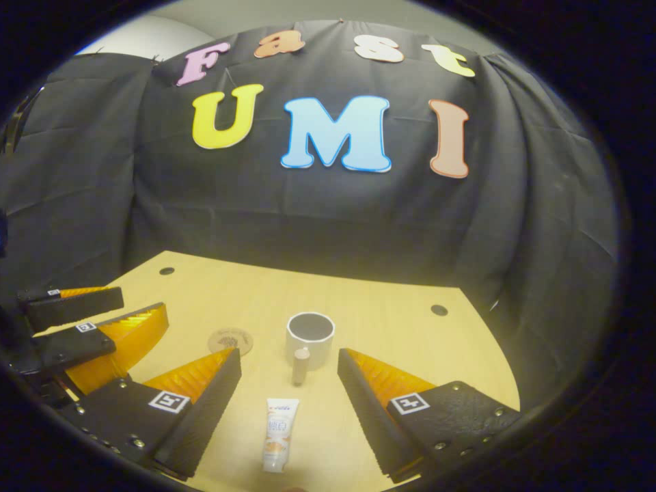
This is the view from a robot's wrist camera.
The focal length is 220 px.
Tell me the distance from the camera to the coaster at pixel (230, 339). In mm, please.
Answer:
385 millimetres
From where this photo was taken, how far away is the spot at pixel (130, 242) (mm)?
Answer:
851 millimetres
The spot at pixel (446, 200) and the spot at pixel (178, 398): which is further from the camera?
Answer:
The spot at pixel (446, 200)
